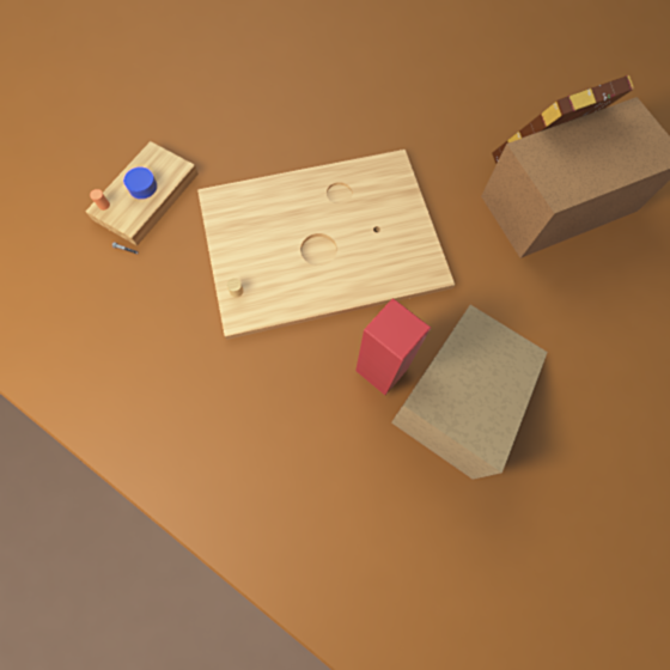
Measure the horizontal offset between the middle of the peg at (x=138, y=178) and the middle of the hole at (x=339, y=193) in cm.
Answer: 18.0
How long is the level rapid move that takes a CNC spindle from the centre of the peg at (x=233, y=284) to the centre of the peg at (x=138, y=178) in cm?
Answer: 13.7
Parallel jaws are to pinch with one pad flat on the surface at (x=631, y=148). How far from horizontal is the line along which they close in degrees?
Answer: 90
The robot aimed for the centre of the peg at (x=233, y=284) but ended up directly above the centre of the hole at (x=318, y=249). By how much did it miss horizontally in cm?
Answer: 8.2
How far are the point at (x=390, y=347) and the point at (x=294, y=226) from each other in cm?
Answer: 18.5
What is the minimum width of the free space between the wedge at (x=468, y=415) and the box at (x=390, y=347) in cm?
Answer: 1.3
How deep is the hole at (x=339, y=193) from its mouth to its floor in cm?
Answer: 0.4
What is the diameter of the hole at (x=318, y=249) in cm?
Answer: 3.3
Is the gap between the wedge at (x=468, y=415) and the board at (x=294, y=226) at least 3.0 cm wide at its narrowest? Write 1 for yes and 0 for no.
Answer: 0
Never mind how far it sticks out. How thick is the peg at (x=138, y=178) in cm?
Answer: 2.6
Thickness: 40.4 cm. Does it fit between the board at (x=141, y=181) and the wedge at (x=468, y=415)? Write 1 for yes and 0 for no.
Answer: 0
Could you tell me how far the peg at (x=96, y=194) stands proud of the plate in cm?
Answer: 1.6
